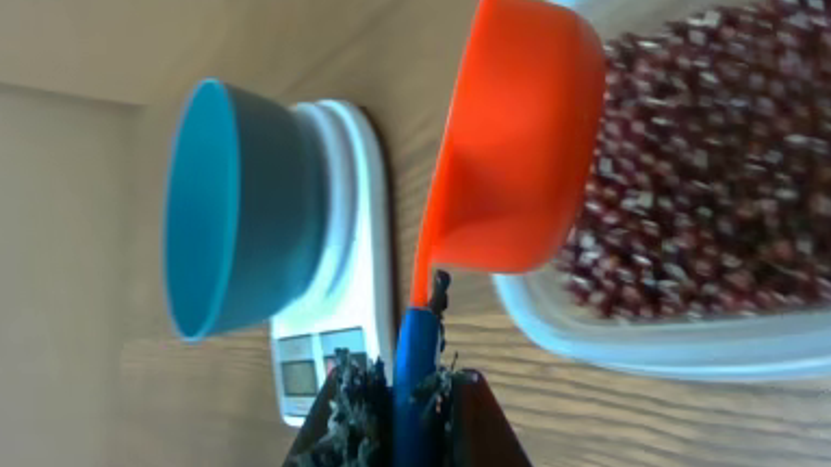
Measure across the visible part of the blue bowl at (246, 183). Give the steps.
True span ≈ 13.8 cm
Opposite edges: (239, 327), (251, 95)
Span in pixels = √((251 − 239)² + (327 − 95)²) = 232 px
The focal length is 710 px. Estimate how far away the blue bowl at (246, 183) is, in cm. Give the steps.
Depth = focal length × true span / span in pixels = 710 × 13.8 / 232 = 42.2 cm
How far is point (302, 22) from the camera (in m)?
0.613
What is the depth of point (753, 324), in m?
0.169
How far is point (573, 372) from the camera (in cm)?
30.5
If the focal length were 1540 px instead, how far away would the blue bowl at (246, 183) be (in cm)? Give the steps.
Depth = focal length × true span / span in pixels = 1540 × 13.8 / 232 = 91.6 cm
